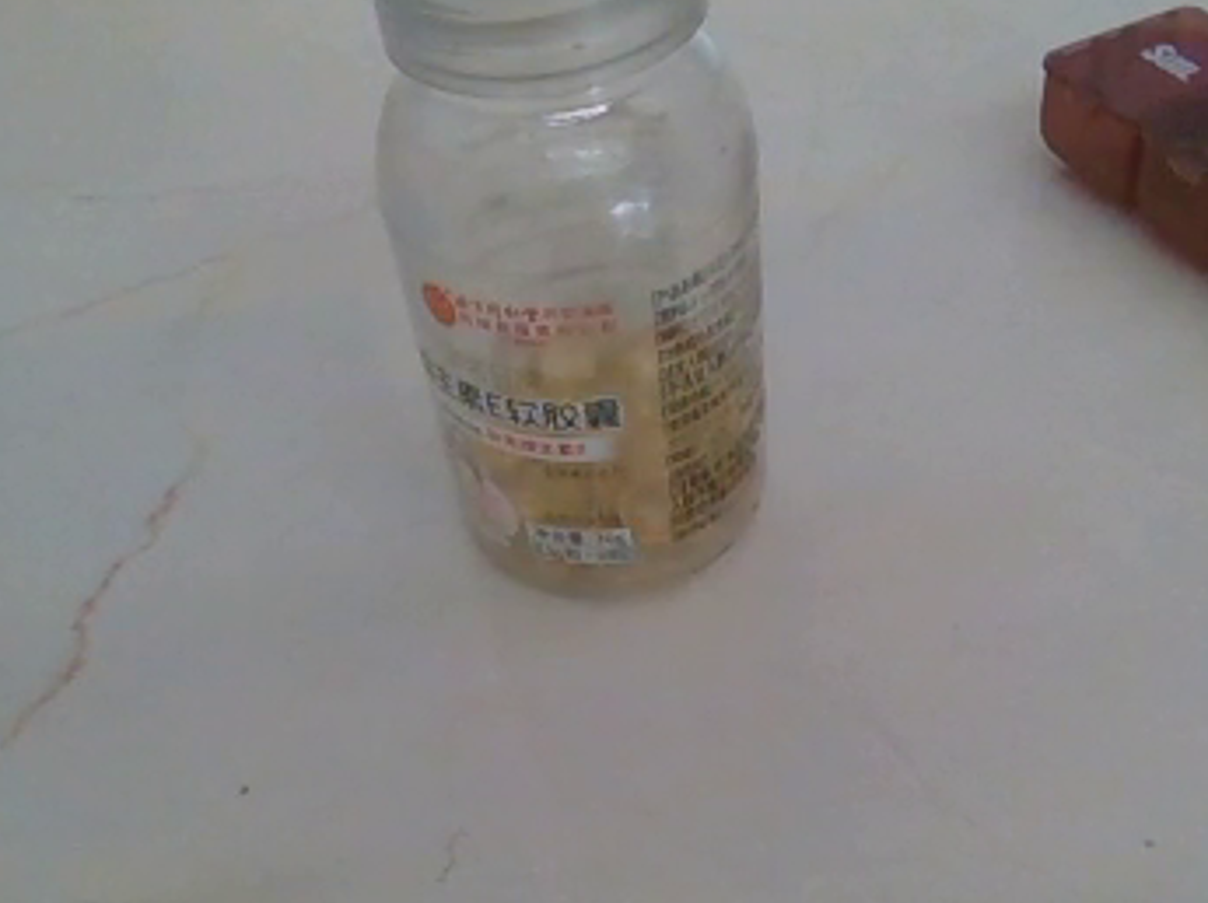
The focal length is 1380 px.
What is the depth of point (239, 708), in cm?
20.5
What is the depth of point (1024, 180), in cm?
27.7
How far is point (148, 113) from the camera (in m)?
0.326
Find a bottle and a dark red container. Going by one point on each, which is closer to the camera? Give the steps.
Bottle: pixel (565, 141), depth ≈ 15.8 cm
Dark red container: pixel (1118, 78), depth ≈ 25.4 cm
Compare the depths: 15.8 < 25.4
Closer: bottle
